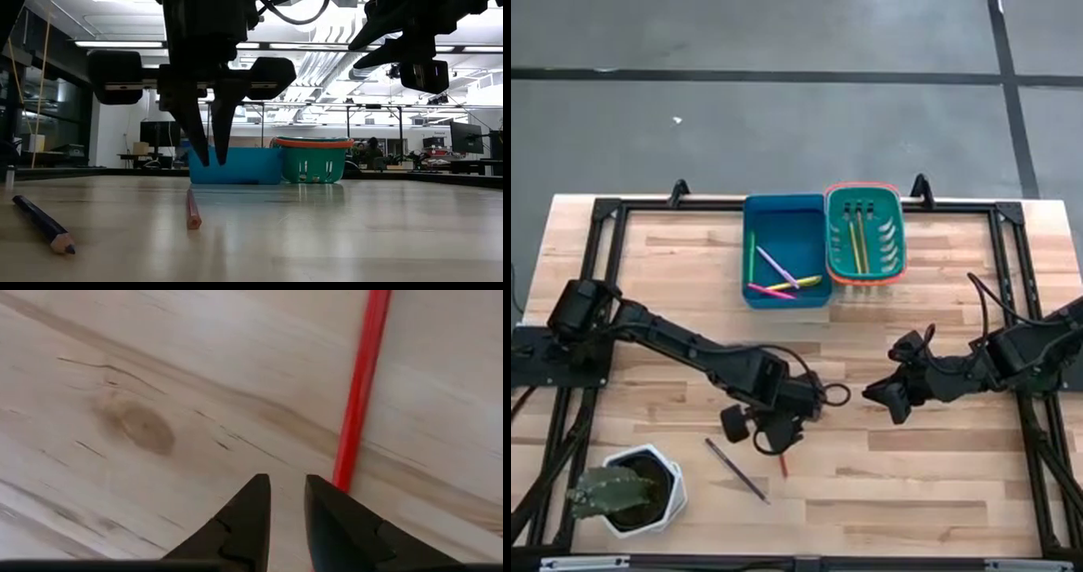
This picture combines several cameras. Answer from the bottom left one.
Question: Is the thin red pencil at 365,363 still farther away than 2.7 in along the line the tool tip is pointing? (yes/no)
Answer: no

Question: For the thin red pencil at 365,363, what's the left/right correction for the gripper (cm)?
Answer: 2.8 cm to the right

